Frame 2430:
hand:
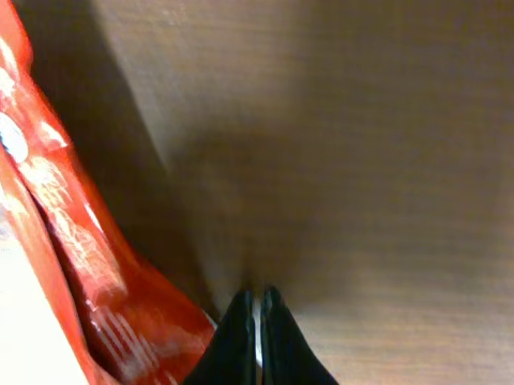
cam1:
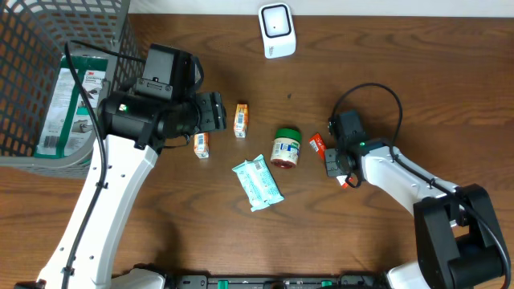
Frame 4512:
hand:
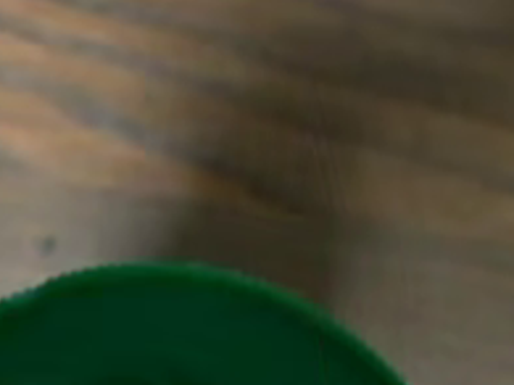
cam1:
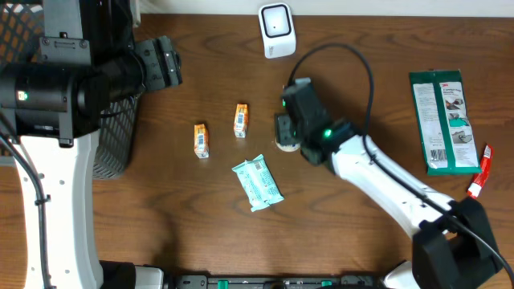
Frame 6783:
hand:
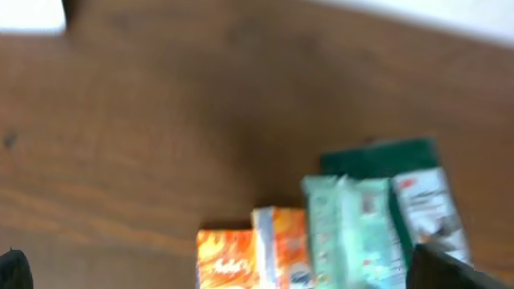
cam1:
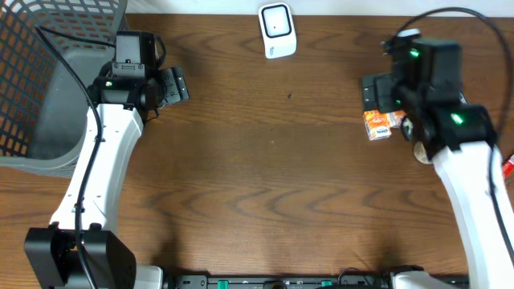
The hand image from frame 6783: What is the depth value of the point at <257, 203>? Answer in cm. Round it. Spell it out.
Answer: thirty-nine centimetres
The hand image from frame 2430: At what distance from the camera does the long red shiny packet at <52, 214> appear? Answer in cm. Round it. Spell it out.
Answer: eight centimetres
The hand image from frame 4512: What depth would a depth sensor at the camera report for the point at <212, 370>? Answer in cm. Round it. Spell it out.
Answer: eight centimetres
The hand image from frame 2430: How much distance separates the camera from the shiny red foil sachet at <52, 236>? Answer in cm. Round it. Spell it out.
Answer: eight centimetres
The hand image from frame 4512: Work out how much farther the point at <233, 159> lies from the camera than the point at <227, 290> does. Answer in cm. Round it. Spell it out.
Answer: thirteen centimetres
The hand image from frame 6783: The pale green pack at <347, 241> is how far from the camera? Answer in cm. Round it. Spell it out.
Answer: thirty-seven centimetres
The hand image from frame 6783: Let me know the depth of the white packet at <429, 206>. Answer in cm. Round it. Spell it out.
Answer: forty-two centimetres
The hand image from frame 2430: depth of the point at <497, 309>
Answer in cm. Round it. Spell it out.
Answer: eleven centimetres
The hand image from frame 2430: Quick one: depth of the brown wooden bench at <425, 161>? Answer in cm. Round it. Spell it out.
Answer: nine centimetres
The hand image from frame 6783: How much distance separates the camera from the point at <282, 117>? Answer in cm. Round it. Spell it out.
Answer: forty-three centimetres
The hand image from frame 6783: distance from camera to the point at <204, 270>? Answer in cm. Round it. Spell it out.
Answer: thirty-two centimetres
